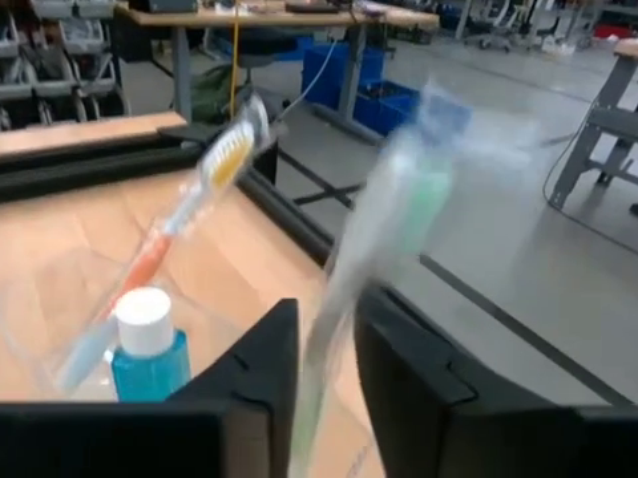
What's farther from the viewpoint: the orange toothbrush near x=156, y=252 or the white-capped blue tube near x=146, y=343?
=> The orange toothbrush.
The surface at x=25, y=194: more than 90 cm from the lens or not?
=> No.
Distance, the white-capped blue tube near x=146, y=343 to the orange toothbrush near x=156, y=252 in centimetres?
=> 4.6 cm.
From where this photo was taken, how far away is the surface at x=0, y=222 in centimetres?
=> 35.7 cm.
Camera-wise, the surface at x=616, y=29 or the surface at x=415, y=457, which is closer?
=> The surface at x=415, y=457.
